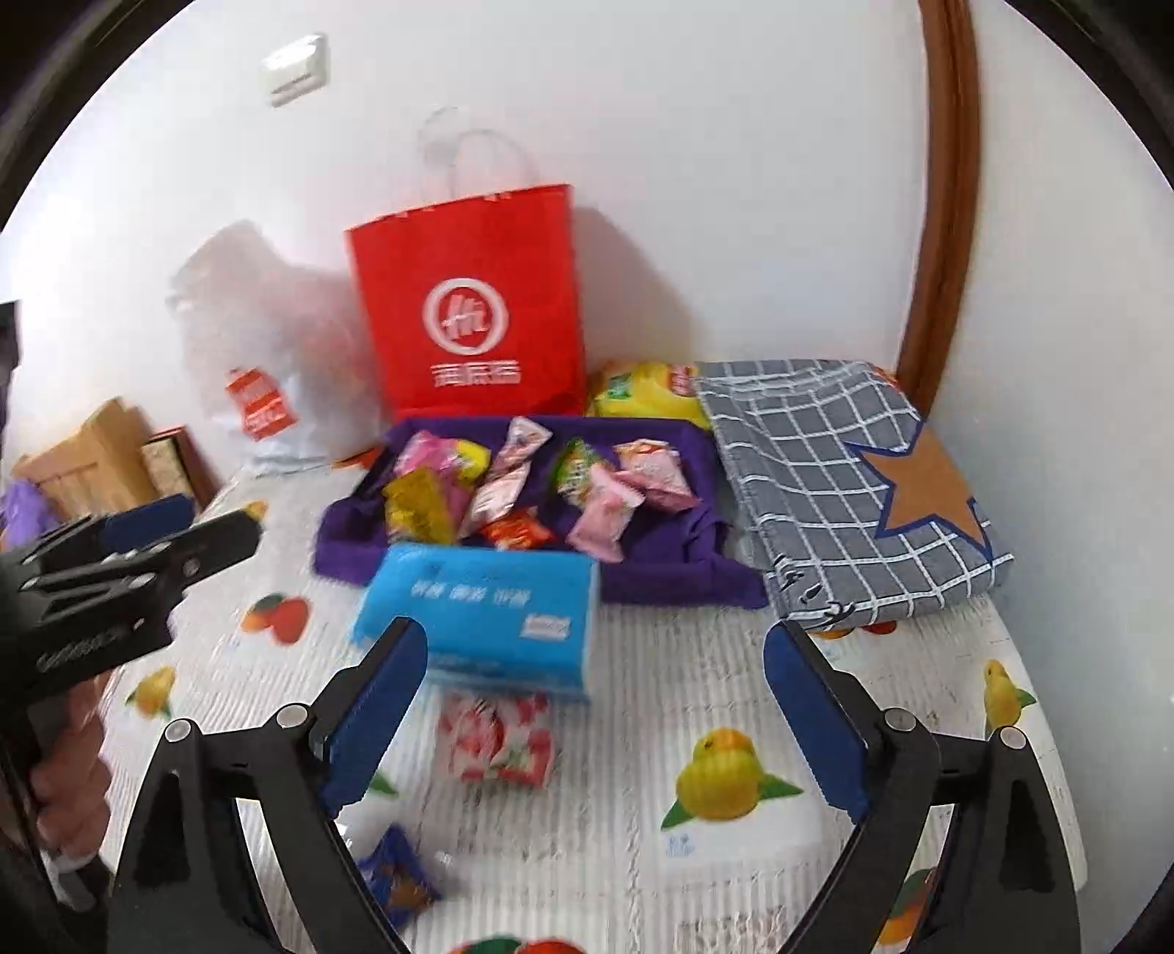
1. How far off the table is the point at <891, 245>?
approximately 24.1 cm
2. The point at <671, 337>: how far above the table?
approximately 8.3 cm
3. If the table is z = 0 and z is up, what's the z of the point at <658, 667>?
approximately 0.0 cm
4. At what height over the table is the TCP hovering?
approximately 16.4 cm
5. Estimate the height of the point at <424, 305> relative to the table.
approximately 17.4 cm
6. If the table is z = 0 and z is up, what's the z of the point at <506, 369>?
approximately 9.4 cm
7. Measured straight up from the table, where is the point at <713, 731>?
approximately 0.0 cm
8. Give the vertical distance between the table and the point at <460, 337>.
approximately 13.4 cm
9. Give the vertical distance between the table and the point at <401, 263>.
approximately 22.3 cm
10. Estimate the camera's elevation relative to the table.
approximately 27.5 cm
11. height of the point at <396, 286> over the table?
approximately 19.9 cm
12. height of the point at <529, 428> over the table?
approximately 3.7 cm
